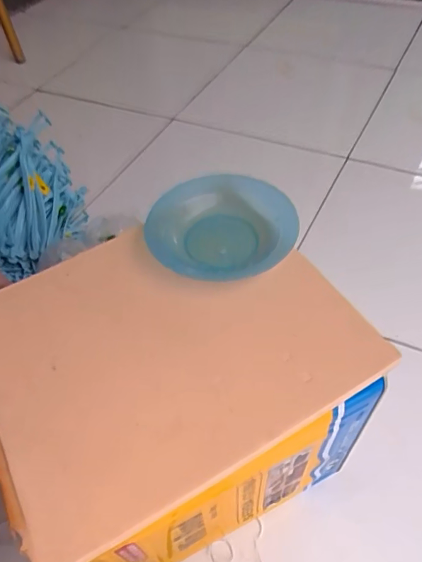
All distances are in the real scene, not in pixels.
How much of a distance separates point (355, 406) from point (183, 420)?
0.139 meters

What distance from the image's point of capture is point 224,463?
270mm

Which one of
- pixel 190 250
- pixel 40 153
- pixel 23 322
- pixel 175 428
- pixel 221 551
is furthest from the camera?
pixel 40 153

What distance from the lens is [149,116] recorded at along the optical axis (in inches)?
40.84

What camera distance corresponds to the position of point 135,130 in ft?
3.620

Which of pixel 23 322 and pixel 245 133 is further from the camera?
pixel 245 133

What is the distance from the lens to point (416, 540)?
1.538 ft

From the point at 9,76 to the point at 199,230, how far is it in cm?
101.1

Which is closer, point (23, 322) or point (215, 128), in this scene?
point (23, 322)

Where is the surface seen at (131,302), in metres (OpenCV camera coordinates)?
(-0.065, 0.019, 0.358)

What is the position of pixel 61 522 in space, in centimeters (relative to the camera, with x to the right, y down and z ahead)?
(-8.9, 14.5, 24.8)

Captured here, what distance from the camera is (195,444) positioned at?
0.926 feet

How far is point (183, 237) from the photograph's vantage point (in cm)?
40.1

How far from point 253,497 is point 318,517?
0.142 metres

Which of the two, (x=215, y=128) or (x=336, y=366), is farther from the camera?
(x=215, y=128)

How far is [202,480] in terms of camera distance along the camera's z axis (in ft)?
0.868

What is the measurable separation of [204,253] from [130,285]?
7.1 cm

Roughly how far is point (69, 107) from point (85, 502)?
3.455 feet

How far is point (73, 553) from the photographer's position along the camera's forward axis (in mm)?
235

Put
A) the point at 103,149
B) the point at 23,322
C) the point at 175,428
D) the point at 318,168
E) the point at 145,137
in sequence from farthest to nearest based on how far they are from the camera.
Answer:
the point at 103,149 → the point at 145,137 → the point at 318,168 → the point at 23,322 → the point at 175,428

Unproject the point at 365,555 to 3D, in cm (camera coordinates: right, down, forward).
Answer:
(16.8, 30.0, 45.0)

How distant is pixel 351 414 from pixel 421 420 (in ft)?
0.860

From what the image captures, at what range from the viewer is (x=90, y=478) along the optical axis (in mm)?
269
